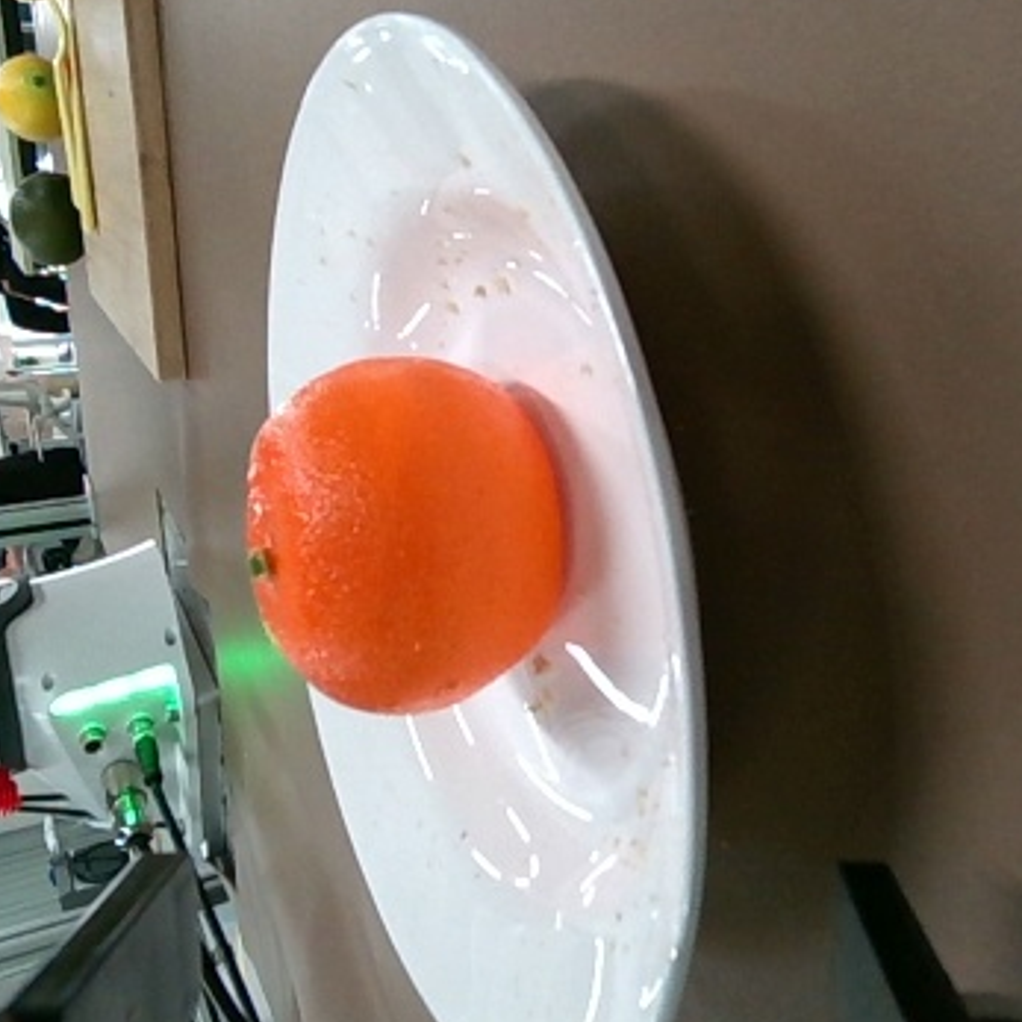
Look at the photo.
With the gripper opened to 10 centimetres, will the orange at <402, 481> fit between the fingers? yes
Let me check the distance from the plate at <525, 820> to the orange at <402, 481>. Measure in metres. 0.09 metres
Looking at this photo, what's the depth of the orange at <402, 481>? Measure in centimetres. 22 centimetres
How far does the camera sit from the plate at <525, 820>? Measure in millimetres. 259 millimetres
